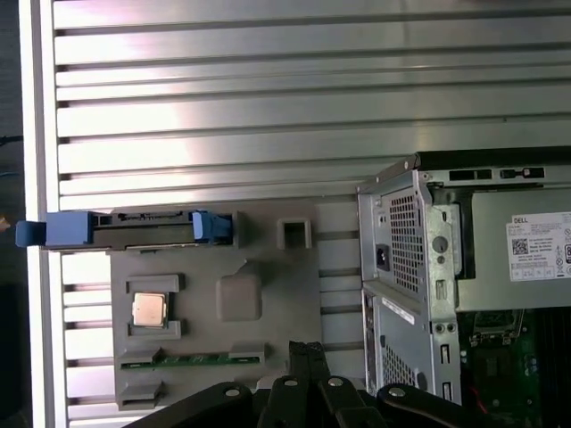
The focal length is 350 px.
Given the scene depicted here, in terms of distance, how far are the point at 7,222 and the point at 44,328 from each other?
42.70 inches

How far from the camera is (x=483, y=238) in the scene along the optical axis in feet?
0.733

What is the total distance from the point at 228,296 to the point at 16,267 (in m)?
1.305

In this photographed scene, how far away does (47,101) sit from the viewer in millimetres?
379

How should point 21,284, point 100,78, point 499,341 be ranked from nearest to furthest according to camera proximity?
point 499,341, point 100,78, point 21,284

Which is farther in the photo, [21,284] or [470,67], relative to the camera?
[21,284]

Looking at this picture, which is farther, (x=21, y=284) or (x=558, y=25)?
(x=21, y=284)

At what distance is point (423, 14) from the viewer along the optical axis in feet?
1.278

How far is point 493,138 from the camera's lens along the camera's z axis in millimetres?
388

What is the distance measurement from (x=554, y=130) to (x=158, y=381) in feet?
1.673

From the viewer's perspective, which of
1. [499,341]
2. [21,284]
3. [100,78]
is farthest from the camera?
[21,284]

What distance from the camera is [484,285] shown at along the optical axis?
8.77 inches

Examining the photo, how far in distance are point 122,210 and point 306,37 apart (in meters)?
0.275

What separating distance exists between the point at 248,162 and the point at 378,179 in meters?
0.150

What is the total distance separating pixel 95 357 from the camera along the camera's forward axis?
0.371 metres

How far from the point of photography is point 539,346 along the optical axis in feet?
1.186

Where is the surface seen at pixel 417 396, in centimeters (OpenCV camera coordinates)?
(3.9, 5.3, 10.4)

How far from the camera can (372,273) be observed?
0.367 metres

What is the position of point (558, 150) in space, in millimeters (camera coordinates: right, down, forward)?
(168, -42, 215)

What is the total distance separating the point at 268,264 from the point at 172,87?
21.9cm

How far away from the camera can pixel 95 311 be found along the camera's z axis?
1.223 ft

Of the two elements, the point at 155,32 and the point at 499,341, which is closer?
the point at 499,341

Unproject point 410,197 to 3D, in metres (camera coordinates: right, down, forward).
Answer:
(0.094, -0.015, 0.265)
